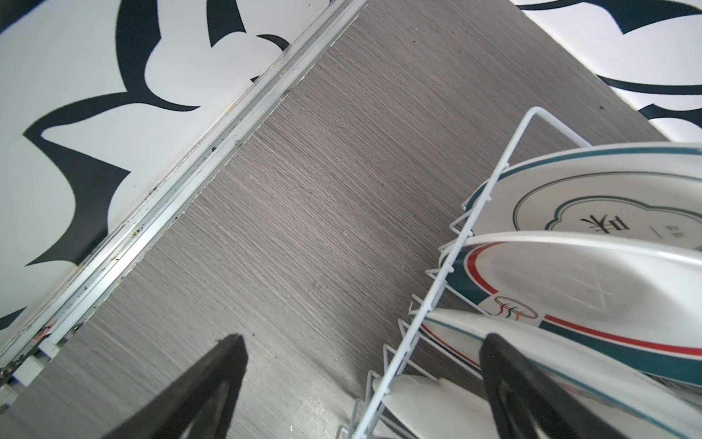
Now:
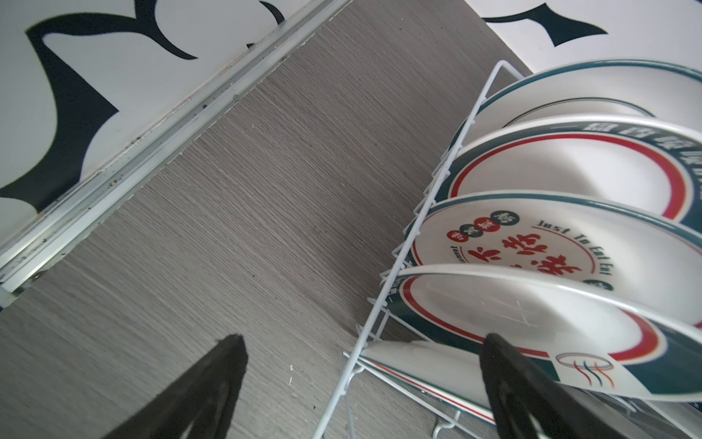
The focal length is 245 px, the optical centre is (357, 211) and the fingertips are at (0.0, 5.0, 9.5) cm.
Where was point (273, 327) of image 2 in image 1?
[273, 386]
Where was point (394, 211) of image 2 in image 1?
[403, 260]
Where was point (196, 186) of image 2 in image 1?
[198, 245]
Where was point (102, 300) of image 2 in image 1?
[121, 358]
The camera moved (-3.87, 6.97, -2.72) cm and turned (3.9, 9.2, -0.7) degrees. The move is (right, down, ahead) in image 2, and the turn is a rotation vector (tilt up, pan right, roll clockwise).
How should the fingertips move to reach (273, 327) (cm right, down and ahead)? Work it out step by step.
Match in image 1: (273, 386)
Lens distortion: small
Without the rotation = (273, 386) rotated by (-3.9, -9.2, 0.7) degrees = (217, 426)
Disparity in y = 426 - 327 = 99 px
Pixels from centre = 426 - 211 = 215 px
Depth = (focal length * move down - pixels from centre * move ahead) / disparity = (245 * 6.97 - 215 * (-2.72)) / 99 = (1707.65 - (-584.8)) / 99 = 2292.45 / 99 = 23.2 cm
Right of the camera ≈ -8.0 cm
Down from the camera ≈ 10.3 cm
Offset = (right, down, depth) - fingertips = (-8.0, 10.3, 23.2) - (0.0, 5.0, 9.5) = (-8.0, 5.3, 13.7) cm
Would the fingertips close on that exact spot? no
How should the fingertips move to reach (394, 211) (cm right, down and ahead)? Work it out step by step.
Match in image 1: (403, 260)
Lens distortion: small
Without the rotation = (403, 260) rotated by (-3.9, -9.2, 0.7) degrees = (363, 277)
Disparity in y = 277 - 211 = 66 px
Pixels from centre = 277 - 211 = 66 px
Depth = (focal length * move down - pixels from centre * move ahead) / disparity = (245 * 6.97 - 66 * (-2.72)) / 66 = (1707.65 - (-179.52)) / 66 = 1887.17 / 66 = 28.6 cm
Right of the camera = (x - centre x) * depth / focal length = (394 - 357) * 28.6 / 245 = 4.3 cm
Down from the camera = (y - centre y) * depth / focal length = (211 - 211) * 28.6 / 245 = 0.0 cm
Offset = (right, down, depth) - fingertips = (4.3, 0.0, 28.6) - (0.0, 5.0, 9.5) = (4.3, -5.0, 19.1) cm
Would the fingertips close on that exact spot? no
